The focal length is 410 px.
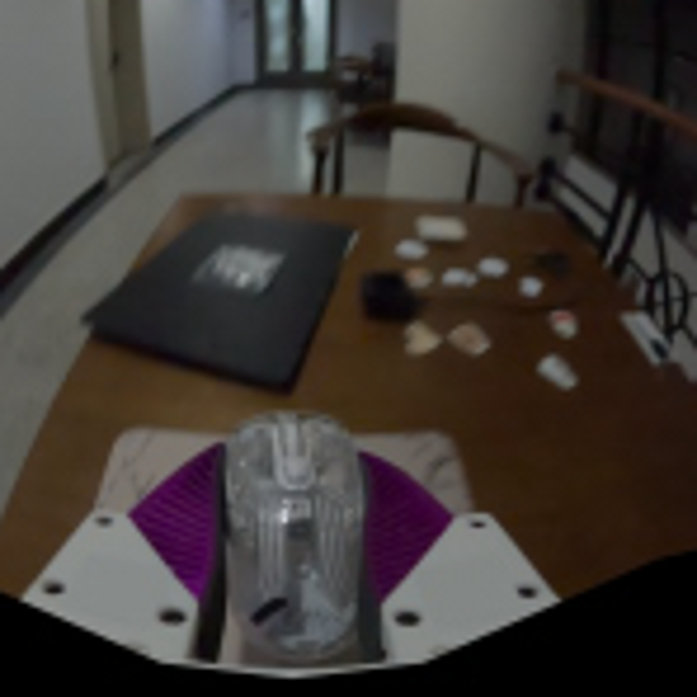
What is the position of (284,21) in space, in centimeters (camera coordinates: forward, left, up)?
(496.8, 83.3, 516.3)

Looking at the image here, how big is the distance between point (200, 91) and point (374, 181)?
310.0 centimetres

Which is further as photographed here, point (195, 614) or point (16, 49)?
point (16, 49)

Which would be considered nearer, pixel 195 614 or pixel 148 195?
pixel 195 614

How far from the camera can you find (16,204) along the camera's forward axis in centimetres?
148.6

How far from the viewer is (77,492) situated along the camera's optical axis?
0.804 feet

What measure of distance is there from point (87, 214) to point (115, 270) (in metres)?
0.872

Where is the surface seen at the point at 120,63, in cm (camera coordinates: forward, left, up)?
(245.3, 186.9, 239.1)

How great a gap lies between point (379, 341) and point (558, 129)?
143.8 cm

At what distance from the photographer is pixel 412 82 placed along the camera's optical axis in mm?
1467

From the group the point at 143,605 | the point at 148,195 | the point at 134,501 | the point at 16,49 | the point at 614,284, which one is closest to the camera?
the point at 143,605

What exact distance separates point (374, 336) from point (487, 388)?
0.123m

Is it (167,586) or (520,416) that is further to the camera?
(520,416)

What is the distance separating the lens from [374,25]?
507.4 cm

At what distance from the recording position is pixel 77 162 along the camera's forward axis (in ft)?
6.527

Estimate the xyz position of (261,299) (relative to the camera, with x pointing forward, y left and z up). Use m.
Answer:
(0.422, 0.090, 0.051)

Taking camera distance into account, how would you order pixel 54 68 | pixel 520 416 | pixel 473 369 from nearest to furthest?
pixel 520 416
pixel 473 369
pixel 54 68

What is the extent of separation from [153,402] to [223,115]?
523.1 centimetres

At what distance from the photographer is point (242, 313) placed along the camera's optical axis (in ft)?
1.314

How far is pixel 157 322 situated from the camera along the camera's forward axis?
372 mm

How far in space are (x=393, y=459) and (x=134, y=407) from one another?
0.708 feet

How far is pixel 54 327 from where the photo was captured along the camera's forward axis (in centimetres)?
140.7

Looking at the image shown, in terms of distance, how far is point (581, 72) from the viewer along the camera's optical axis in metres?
1.219
